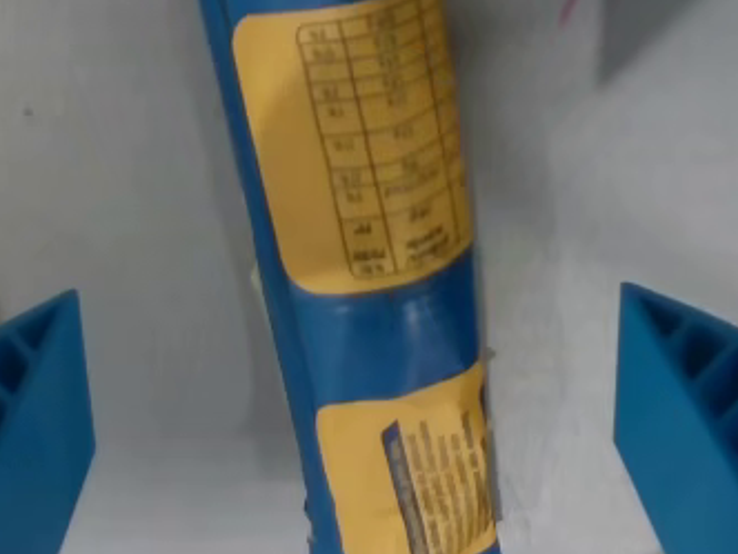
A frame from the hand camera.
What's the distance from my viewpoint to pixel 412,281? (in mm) Pixel 412,281 sits 225 mm from the camera.
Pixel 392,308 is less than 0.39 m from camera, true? Yes.
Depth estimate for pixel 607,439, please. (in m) The camera is separated from pixel 607,439 by 0.273 m.
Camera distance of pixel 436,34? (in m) Relative to the camera, pixel 436,34 sits at a depth of 0.212 m.
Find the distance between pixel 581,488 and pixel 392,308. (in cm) Straight-line distance, pixel 581,488 to pixel 392,308: 7.6 cm.
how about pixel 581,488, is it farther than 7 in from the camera Yes.
